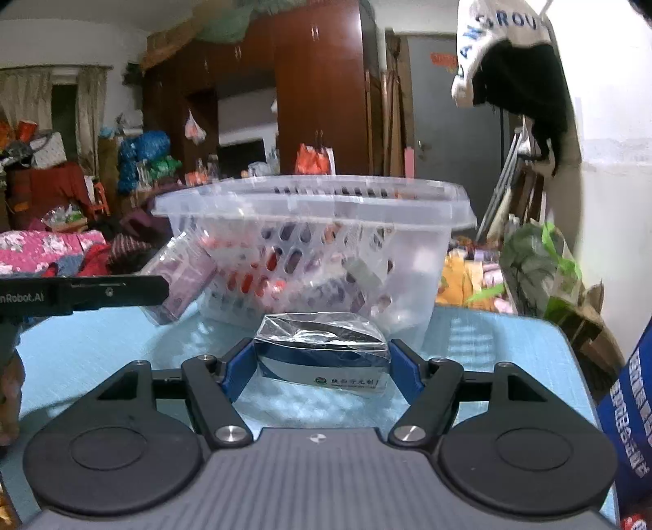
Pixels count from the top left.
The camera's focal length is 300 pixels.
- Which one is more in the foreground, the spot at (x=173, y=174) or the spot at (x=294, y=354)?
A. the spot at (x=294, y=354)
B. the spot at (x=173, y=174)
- A. the spot at (x=294, y=354)
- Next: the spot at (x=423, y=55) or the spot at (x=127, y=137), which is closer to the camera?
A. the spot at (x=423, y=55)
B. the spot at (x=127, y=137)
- A. the spot at (x=423, y=55)
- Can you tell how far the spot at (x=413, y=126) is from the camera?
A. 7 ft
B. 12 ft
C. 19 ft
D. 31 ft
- A. 7 ft
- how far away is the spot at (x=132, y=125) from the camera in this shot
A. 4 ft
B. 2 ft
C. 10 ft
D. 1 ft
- C. 10 ft
